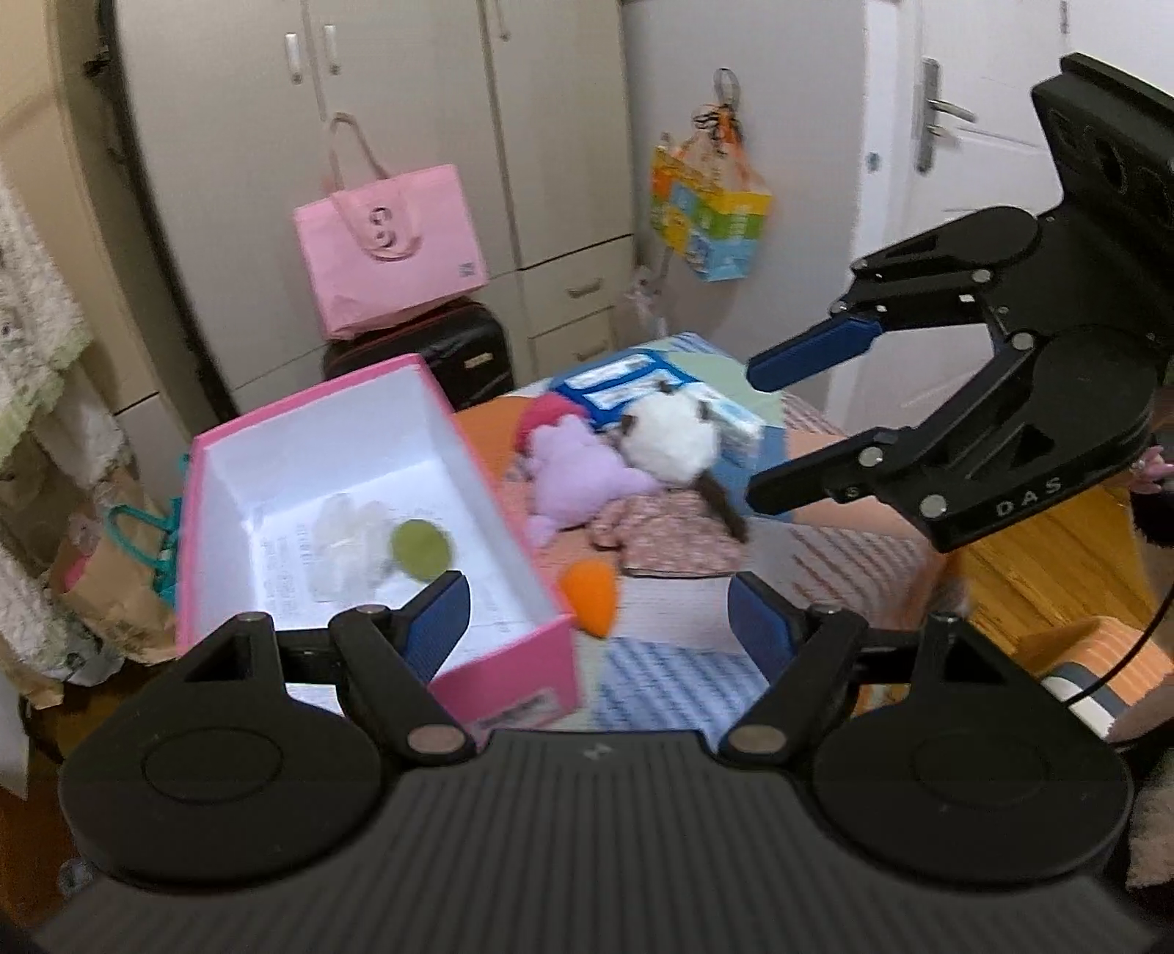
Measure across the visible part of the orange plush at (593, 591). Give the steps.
Real size: about 4.8 cm
Edges: (579, 561), (611, 627)
Apparent size = sqrt((611 - 579)^2 + (627 - 561)^2) = 73 px
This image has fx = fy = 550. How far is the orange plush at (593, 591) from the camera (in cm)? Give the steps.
Distance from the camera = focal length * real size / apparent size = 550 * 4.8 / 73 = 36.2 cm
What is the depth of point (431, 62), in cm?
83.8
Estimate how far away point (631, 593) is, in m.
0.376
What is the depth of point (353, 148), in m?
0.853
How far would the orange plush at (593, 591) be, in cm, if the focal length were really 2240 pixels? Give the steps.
Distance from the camera = focal length * real size / apparent size = 2240 * 4.8 / 73 = 147.3 cm
